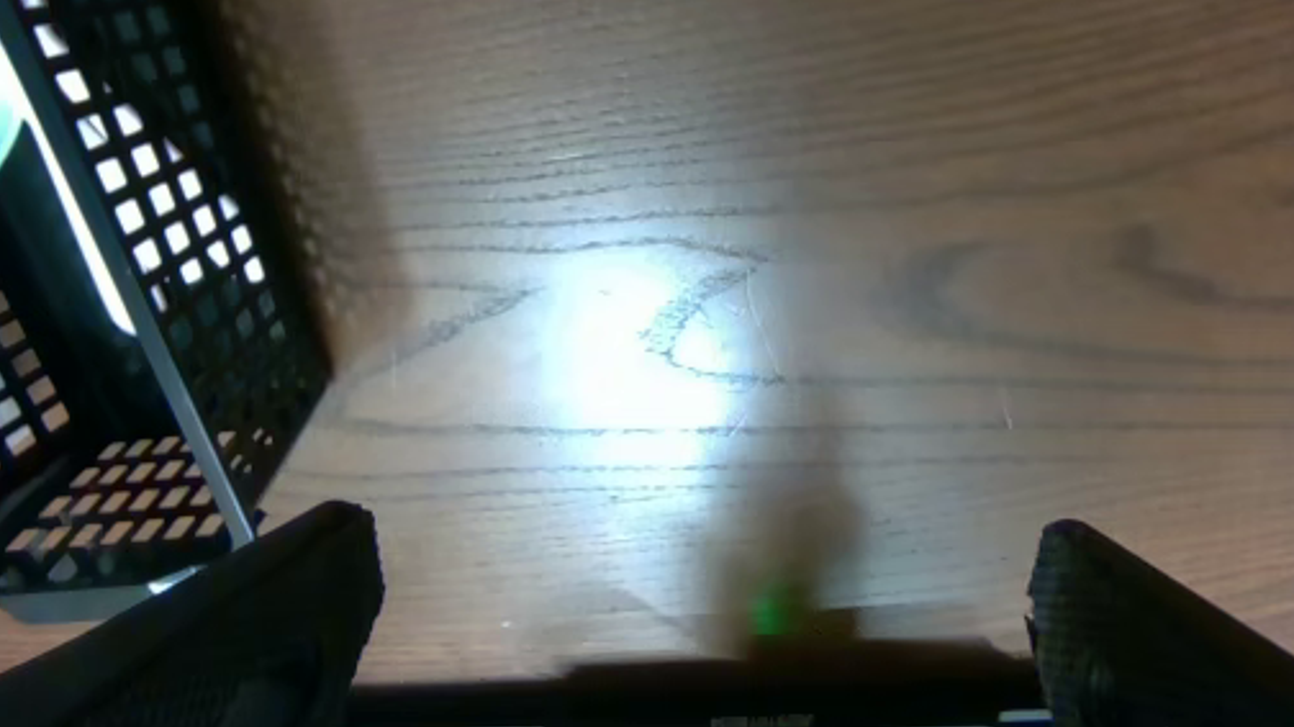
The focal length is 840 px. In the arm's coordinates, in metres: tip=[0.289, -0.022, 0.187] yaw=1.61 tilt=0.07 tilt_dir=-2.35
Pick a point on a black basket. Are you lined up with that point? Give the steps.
Black basket: at (86, 437)
Where the gripper would land: (729, 152)
Gap right in the picture ≈ -0.255 m
Gap up in the picture ≈ -0.117 m
Picture right, in the arm's axes = (cos(yaw), sin(yaw)) = (cos(1.61), sin(1.61)) = (-0.039, 0.999)
Picture up, in the arm's axes = (-sin(yaw), cos(yaw)) = (-0.999, -0.039)
Move = gap right × picture right + gap up × picture up = -0.255 × (-0.039, 0.999) + (-0.117) × (-0.999, -0.039) = (0.127, -0.250) m
New position = tip + move = (0.289, -0.022) + (0.127, -0.250) = (0.416, -0.272) m
Distance to move = √(0.127² + (-0.250)²) = 0.280 m
Lined up (within 0.02 m)? 0.280 ≥ 0.02, so no
